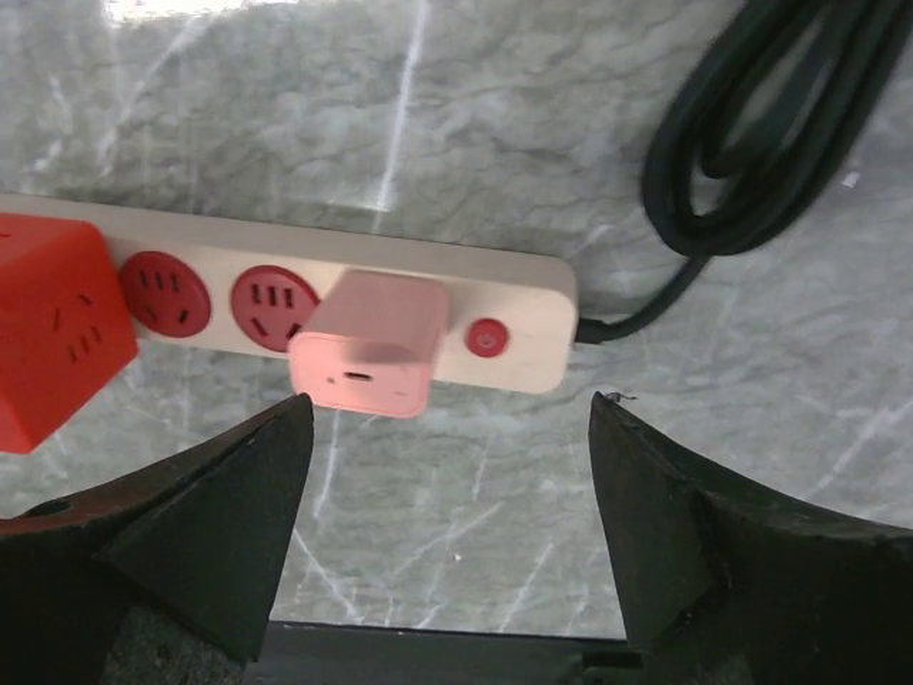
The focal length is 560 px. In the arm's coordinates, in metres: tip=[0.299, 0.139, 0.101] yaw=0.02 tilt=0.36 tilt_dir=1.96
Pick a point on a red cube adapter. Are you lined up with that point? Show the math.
Red cube adapter: at (67, 336)
Spot straight below the gripper: (478, 303)
Error right in the image ≈ -0.136 m
Error up in the image ≈ -0.002 m
Image right, in the arm's axes = (cos(yaw), sin(yaw)) = (cos(0.02), sin(0.02)) = (1.000, 0.020)
Image up, in the arm's axes = (-sin(yaw), cos(yaw)) = (-0.020, 1.000)
Move = error right × image right + error up × image up = -0.136 × (1.000, 0.020) + (-0.002) × (-0.020, 1.000) = (-0.136, -0.005) m
New position = tip + move = (0.299, 0.139) + (-0.136, -0.005) = (0.163, 0.134) m
Distance to move = √((-0.136)² + (-0.005)²) = 0.136 m
Lined up (within 0.02 m)? 0.136 ≥ 0.02, so no
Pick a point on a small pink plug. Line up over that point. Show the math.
Small pink plug: at (363, 356)
Spot straight below the gripper: (478, 303)
Error right in the image ≈ -0.028 m
Error up in the image ≈ 0.004 m
Image right, in the arm's axes = (cos(yaw), sin(yaw)) = (cos(0.02), sin(0.02)) = (1.000, 0.020)
Image up, in the arm's axes = (-sin(yaw), cos(yaw)) = (-0.020, 1.000)
Move = error right × image right + error up × image up = -0.028 × (1.000, 0.020) + 0.004 × (-0.020, 1.000) = (-0.028, 0.003) m
New position = tip + move = (0.299, 0.139) + (-0.028, 0.003) = (0.271, 0.142) m
Distance to move = √((-0.028)² + 0.003²) = 0.028 m
Lined up already (within 0.02 m)? 0.028 ≥ 0.02, so no
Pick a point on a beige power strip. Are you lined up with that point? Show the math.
Beige power strip: at (521, 291)
Spot straight below the gripper: (478, 303)
Error right in the image ≈ 0.015 m
Error up in the image ≈ 0.006 m
Image right, in the arm's axes = (cos(yaw), sin(yaw)) = (cos(0.02), sin(0.02)) = (1.000, 0.020)
Image up, in the arm's axes = (-sin(yaw), cos(yaw)) = (-0.020, 1.000)
Move = error right × image right + error up × image up = 0.015 × (1.000, 0.020) + 0.006 × (-0.020, 1.000) = (0.015, 0.006) m
New position = tip + move = (0.299, 0.139) + (0.015, 0.006) = (0.314, 0.145) m
Distance to move = √(0.015² + 0.006²) = 0.016 m
Lined up (within 0.02 m)? 0.016 < 0.02, so yes
